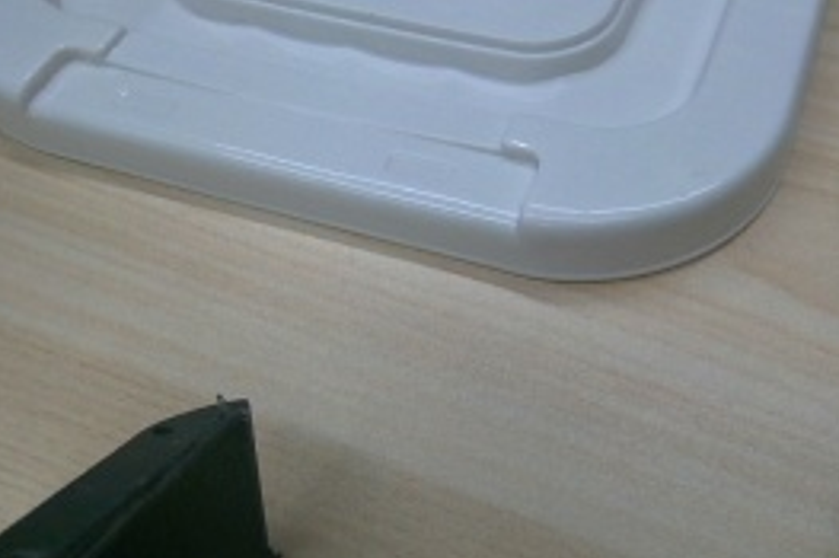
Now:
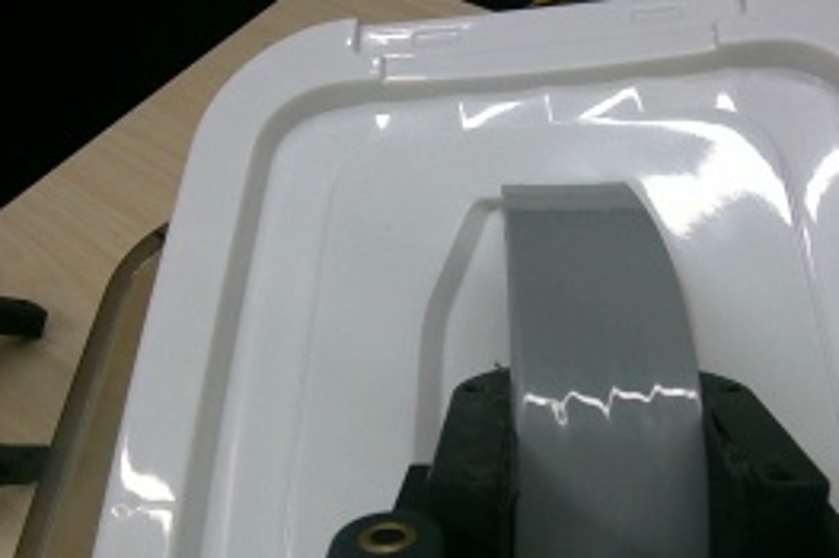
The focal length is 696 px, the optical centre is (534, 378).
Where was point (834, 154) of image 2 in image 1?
out of view
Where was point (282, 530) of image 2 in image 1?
out of view
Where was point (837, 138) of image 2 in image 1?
out of view
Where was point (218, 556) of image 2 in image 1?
out of view
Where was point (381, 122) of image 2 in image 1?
out of view
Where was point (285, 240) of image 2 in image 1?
out of view
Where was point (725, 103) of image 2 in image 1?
out of view
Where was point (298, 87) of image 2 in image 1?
out of view
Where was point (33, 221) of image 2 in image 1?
out of view
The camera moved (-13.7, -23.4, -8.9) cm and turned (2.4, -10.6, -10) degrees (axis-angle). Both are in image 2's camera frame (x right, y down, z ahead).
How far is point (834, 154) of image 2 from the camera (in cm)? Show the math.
In image 1: out of view, so can't triangulate
Estimated depth ≈ 15.5 cm
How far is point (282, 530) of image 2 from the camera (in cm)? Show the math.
In image 1: out of view, so can't triangulate
Estimated depth ≈ 12.1 cm
